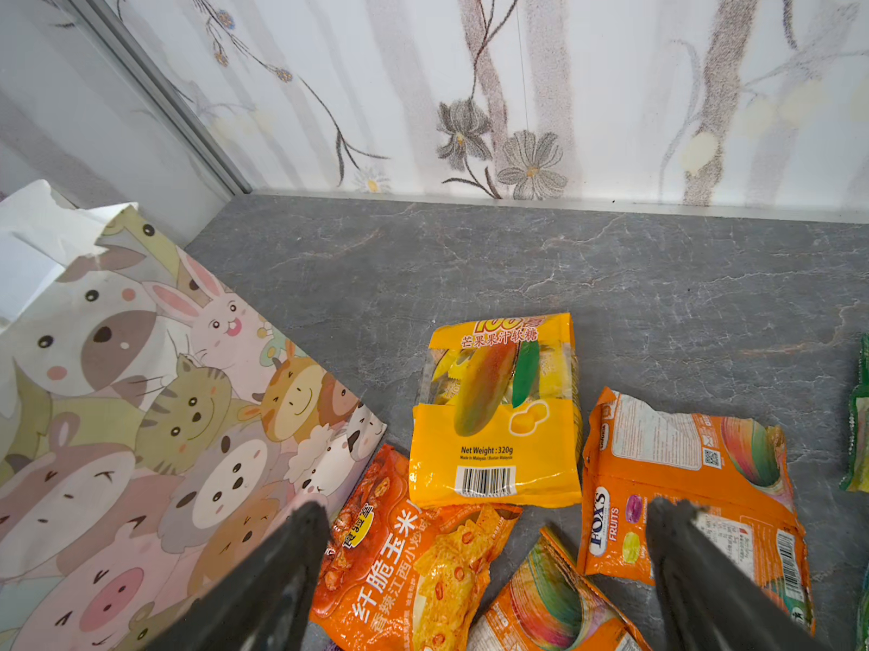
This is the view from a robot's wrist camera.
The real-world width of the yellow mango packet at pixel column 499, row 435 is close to 5.3 inches.
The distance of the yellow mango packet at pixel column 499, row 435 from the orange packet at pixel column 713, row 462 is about 6.0 inches.
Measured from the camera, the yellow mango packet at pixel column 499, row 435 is 11.3 inches away.
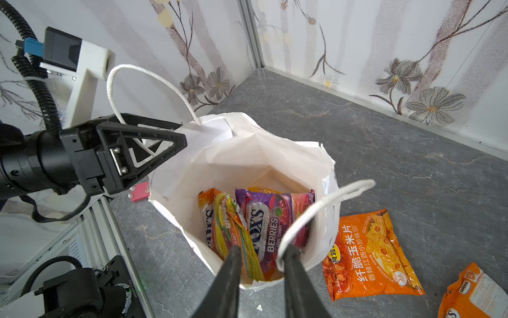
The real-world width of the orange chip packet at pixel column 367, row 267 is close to 5.6 inches.
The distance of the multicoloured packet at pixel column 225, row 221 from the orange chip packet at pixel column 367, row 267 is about 10.5 inches.
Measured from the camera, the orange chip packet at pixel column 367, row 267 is 12.5 inches away.
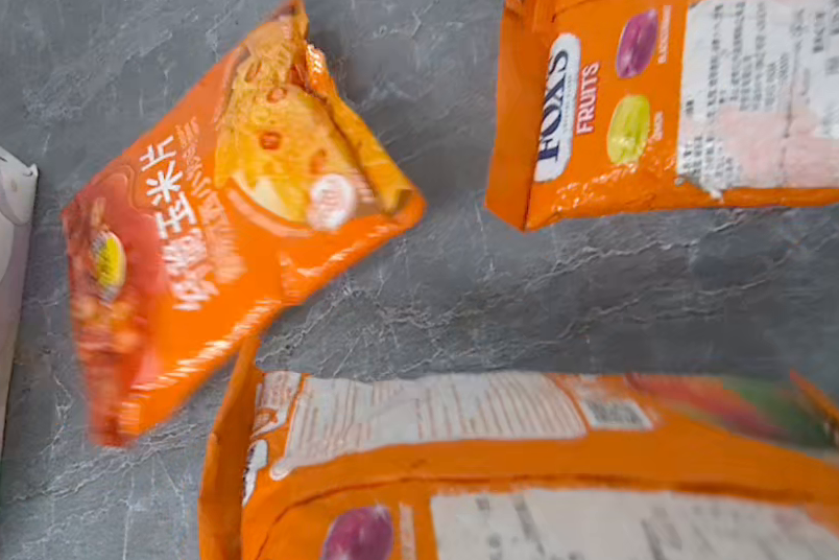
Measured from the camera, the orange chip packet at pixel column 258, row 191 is 10.0 inches away.
